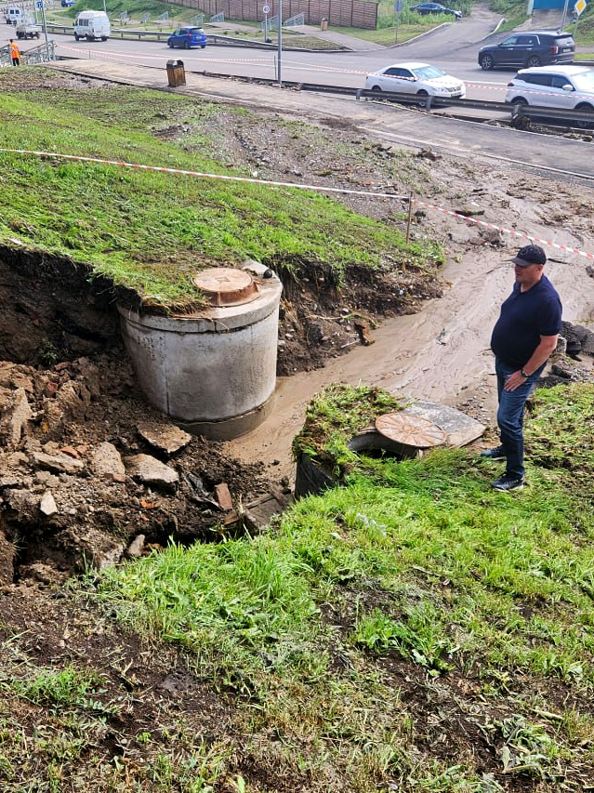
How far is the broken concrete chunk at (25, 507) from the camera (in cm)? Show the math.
Edges: (4, 500), (40, 500)
Actual size ≈ 30.1 cm
Size in the image = 40 − 4 = 36 px
Focal length ≈ 670 px
Depth = focal length × actual size ÷ size in the image = 670 × 30.1 ÷ 36 = 560.2 cm
